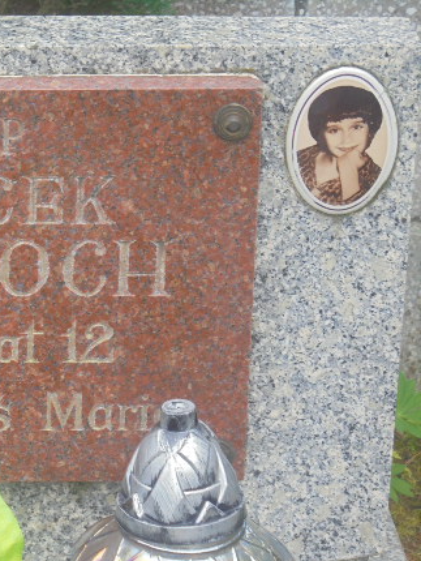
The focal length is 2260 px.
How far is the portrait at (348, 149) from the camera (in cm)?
179.8
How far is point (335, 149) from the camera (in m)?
1.792
